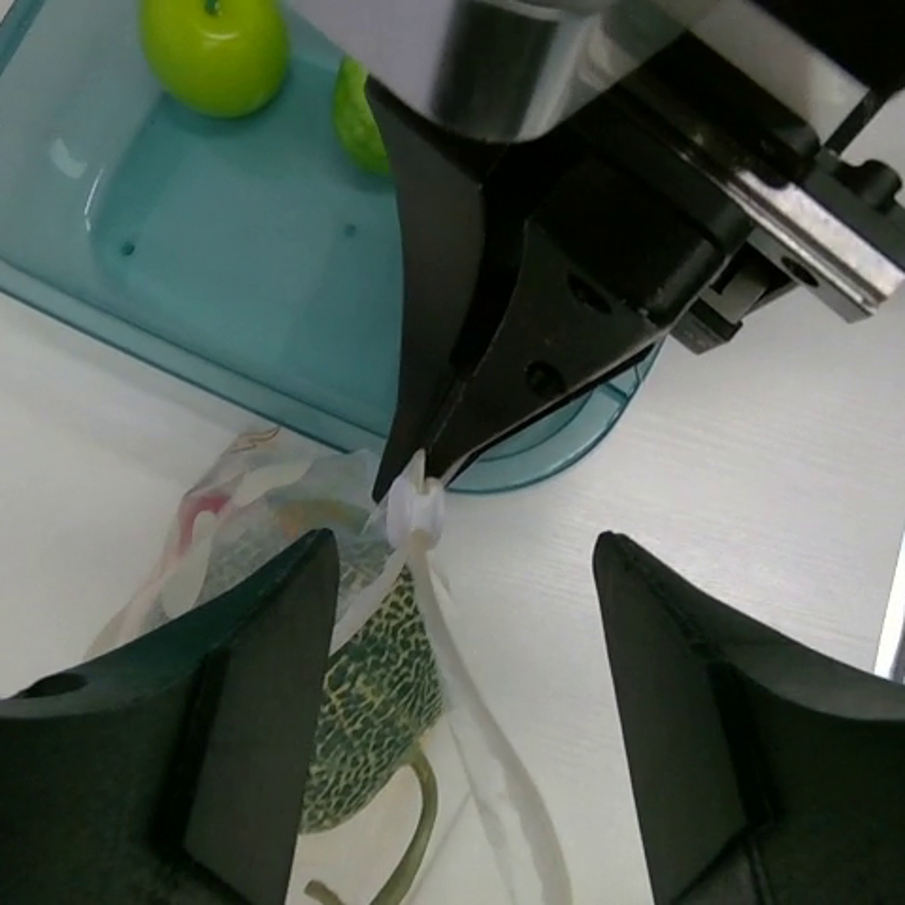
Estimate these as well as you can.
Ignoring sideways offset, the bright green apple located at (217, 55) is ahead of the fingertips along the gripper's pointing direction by 0.34 m.
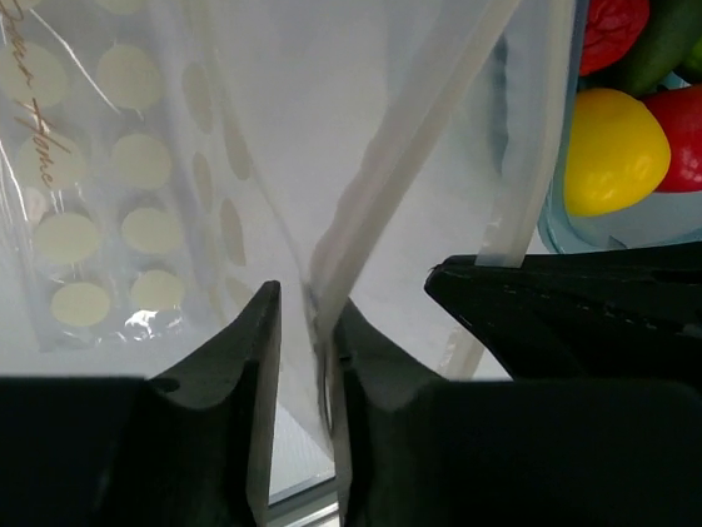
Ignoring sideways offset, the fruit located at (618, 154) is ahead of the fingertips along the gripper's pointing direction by 0.14 m.
